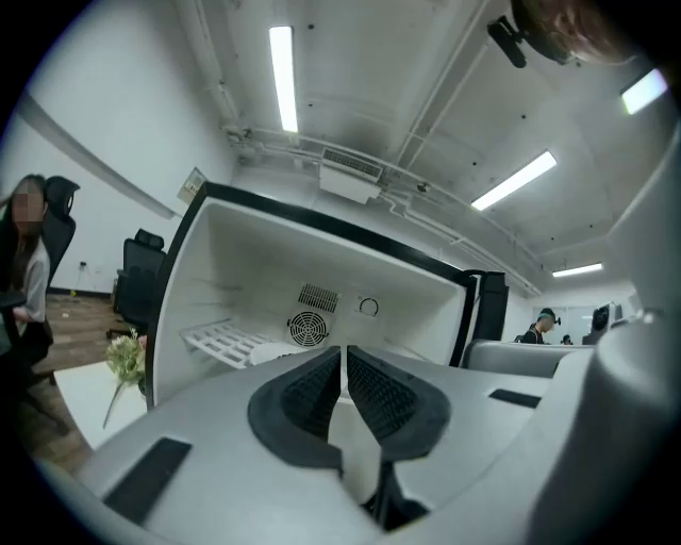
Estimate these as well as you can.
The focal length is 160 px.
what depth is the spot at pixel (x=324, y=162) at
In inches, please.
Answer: 78.0in
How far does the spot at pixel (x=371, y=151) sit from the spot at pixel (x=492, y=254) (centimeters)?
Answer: 294.4cm
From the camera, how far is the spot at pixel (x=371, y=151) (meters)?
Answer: 2.147m
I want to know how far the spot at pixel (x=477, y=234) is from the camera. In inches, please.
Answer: 105.6in
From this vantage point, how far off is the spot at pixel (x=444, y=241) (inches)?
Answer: 111.2in
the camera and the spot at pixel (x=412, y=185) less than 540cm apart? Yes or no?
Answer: yes
